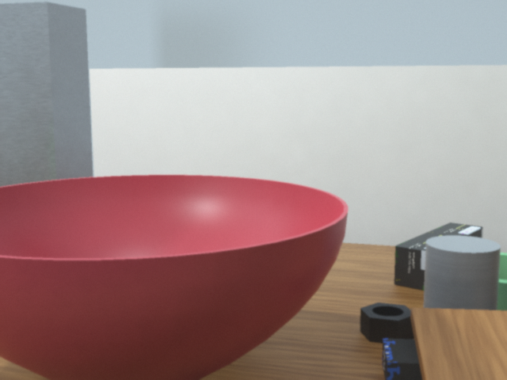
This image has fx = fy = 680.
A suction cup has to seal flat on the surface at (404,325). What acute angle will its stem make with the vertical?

Approximately 90 degrees

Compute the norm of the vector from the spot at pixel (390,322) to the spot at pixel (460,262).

Approximately 60 mm

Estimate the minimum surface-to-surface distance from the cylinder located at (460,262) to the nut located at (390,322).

Approximately 14 mm

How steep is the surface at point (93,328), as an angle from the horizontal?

Approximately 61 degrees

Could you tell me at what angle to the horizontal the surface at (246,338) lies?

Approximately 50 degrees

